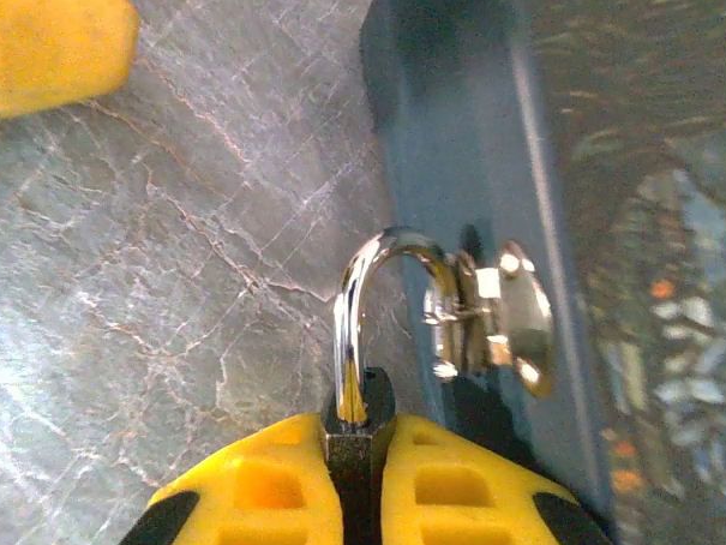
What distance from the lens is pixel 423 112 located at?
0.093 meters

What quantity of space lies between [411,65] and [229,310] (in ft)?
0.236

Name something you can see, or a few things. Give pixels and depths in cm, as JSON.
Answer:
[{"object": "padlock", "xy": [357, 400], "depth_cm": 7.8}]

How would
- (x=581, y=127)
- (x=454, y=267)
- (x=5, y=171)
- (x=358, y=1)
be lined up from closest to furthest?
(x=581, y=127), (x=454, y=267), (x=5, y=171), (x=358, y=1)

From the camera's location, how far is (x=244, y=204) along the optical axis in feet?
0.397

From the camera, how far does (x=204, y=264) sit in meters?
0.118

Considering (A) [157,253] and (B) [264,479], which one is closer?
(B) [264,479]

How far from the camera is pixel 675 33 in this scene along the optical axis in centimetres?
6.0

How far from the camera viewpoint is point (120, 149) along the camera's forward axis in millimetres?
115

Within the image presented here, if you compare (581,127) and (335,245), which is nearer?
(581,127)

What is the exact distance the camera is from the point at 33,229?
0.360 ft

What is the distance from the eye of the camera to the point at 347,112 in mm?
128

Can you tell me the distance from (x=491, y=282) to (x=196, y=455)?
86mm

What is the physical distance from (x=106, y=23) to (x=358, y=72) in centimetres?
6.6

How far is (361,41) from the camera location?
12.8 cm

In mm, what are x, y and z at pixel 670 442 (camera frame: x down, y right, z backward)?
(21, 39, -59)

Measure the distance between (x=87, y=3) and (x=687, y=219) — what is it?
101 mm

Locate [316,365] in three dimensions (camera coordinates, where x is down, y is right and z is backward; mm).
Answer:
(24, -12, -124)
